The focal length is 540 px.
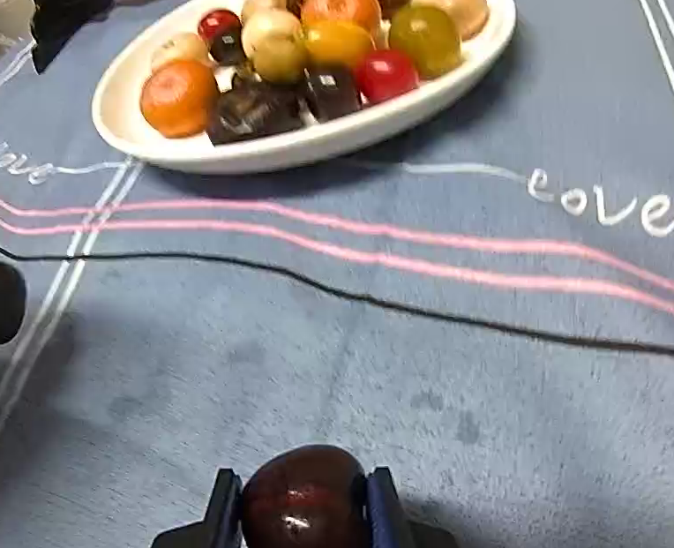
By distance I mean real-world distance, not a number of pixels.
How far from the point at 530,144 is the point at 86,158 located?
26.9 cm

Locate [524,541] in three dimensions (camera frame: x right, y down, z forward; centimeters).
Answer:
(5.5, 7.4, 13.5)

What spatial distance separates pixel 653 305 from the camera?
0.17 metres

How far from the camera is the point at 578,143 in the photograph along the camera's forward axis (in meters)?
0.23

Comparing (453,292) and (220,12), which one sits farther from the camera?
(220,12)

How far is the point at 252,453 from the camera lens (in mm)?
174

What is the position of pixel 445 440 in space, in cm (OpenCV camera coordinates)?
(3.5, 5.2, 16.2)

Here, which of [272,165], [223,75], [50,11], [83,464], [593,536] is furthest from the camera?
[50,11]

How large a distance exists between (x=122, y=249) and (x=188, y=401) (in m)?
0.10

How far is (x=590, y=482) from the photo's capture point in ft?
0.46

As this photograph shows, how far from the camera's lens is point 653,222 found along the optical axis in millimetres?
190

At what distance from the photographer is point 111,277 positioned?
0.25 meters

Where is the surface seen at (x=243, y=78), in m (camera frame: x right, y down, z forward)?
(-0.049, -0.107, 0.279)

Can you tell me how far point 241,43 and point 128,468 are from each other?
266 mm

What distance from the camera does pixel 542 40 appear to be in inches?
11.10

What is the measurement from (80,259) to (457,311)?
0.632 ft

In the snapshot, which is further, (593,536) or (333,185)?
(333,185)

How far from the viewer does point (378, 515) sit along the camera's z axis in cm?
9.7

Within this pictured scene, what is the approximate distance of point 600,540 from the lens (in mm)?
129

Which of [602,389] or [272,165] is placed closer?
[602,389]

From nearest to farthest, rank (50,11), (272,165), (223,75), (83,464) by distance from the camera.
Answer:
(83,464) → (272,165) → (223,75) → (50,11)

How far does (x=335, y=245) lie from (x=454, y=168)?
0.209 ft

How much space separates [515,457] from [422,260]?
0.09m
